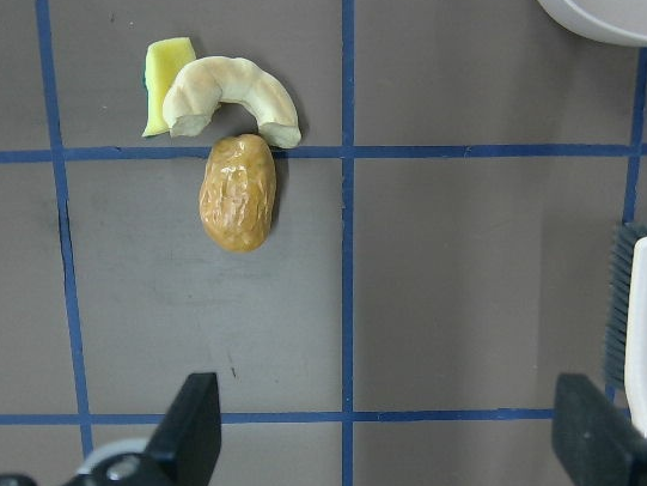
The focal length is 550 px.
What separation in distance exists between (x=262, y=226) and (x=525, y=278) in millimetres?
228

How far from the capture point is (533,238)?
1.530 ft

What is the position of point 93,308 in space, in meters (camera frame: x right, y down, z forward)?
(-0.196, 0.056, 0.479)

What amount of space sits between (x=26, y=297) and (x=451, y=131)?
386mm

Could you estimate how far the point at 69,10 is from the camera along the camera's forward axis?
46.0 centimetres

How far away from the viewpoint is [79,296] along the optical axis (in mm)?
478

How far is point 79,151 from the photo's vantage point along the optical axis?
0.469 metres

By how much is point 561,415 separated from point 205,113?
0.344 meters

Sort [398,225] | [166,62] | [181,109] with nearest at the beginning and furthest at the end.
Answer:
[181,109]
[166,62]
[398,225]

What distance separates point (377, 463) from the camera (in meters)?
0.485

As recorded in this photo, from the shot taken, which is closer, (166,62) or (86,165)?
(166,62)

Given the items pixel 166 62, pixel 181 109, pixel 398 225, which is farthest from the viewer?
pixel 398 225

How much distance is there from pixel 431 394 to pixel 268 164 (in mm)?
241

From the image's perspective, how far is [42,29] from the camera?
0.462m

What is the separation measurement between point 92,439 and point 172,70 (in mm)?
324

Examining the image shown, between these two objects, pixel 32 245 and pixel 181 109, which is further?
pixel 32 245

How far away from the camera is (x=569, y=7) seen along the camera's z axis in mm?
403

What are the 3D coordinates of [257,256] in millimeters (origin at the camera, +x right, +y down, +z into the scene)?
(-56, 12, 474)

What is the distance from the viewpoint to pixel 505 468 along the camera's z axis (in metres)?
0.483

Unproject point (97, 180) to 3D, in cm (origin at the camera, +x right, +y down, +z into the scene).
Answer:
(-18.9, -5.2, 47.1)

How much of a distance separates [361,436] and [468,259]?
0.181m

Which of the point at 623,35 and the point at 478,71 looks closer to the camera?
the point at 623,35

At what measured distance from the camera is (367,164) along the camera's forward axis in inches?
18.31
